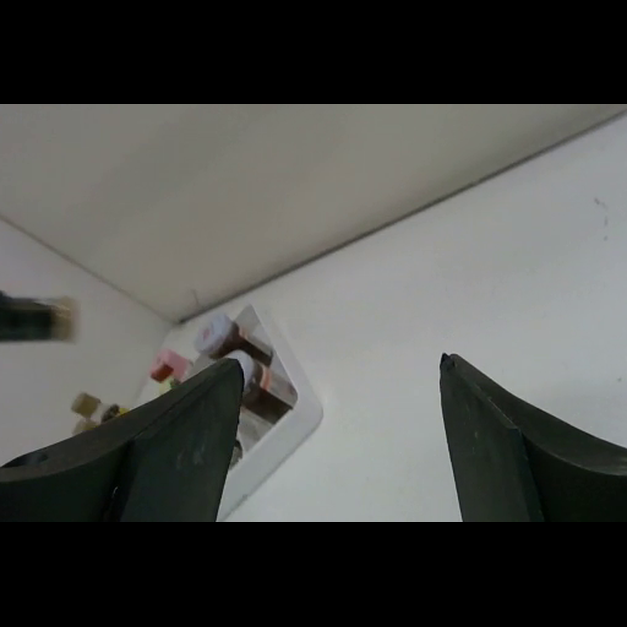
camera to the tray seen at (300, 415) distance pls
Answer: Its depth is about 55 cm.
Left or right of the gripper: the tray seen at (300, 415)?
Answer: Left, judging by the image.
